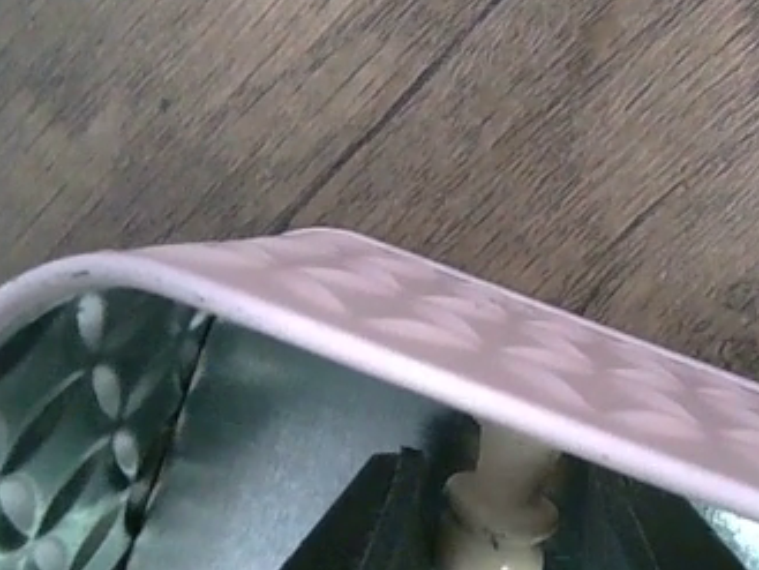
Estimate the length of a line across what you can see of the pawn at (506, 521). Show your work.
Real span ~ 1.1 cm
Edges: (449, 504), (551, 535)
Span in the image = sqrt((551 - 449)**2 + (535 - 504)**2) = 107 px
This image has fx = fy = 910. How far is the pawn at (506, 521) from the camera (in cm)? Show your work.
Distance = focal length * real span / span in the image = 910 * 1.1 / 107 = 9.4 cm
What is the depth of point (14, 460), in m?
0.073
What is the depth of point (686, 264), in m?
0.103
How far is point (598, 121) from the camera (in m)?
0.105
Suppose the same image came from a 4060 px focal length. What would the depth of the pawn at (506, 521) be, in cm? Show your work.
Distance = focal length * real span / span in the image = 4060 * 1.1 / 107 = 41.7 cm
